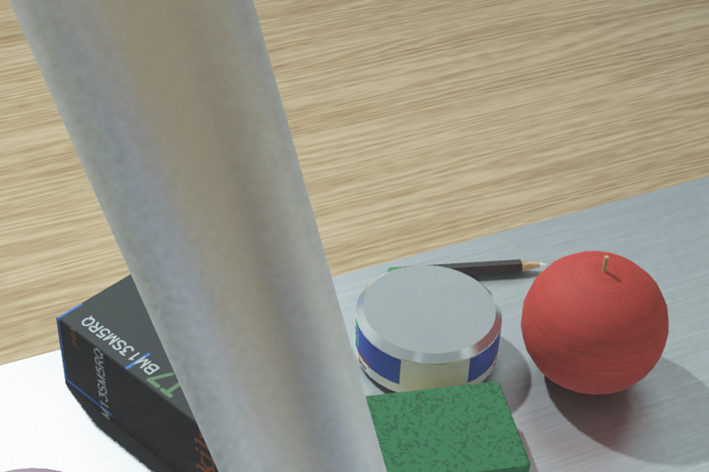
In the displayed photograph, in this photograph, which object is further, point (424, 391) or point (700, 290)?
point (700, 290)

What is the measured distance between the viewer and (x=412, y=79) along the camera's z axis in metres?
2.446

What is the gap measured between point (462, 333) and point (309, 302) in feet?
1.411

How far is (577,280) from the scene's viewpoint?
0.762m

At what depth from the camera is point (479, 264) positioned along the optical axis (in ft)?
2.867

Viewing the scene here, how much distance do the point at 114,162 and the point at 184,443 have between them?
0.427 metres

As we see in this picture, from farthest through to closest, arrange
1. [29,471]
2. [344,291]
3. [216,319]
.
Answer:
1. [344,291]
2. [29,471]
3. [216,319]

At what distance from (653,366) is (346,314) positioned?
18.8cm

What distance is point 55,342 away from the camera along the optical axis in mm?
1889

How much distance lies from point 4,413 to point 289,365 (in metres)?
0.446

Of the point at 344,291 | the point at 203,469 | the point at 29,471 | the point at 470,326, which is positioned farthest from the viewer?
the point at 344,291

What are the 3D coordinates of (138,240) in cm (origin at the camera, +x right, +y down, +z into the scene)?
(-5.2, 0.1, 33.2)

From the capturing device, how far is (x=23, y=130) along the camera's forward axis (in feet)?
7.493

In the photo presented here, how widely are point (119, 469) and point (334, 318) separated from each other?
39.6 centimetres

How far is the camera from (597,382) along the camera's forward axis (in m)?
0.763

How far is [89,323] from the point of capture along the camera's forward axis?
754mm

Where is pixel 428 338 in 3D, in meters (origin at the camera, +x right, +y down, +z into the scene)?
(0.042, 0.058, 0.780)

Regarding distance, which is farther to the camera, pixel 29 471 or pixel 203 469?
pixel 203 469

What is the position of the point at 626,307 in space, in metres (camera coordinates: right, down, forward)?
(0.148, 0.039, 0.752)

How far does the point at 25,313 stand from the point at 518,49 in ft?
3.517

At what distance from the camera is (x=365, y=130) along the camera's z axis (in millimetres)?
2316

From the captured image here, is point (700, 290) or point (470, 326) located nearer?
point (470, 326)

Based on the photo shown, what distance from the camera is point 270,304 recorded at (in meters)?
0.350
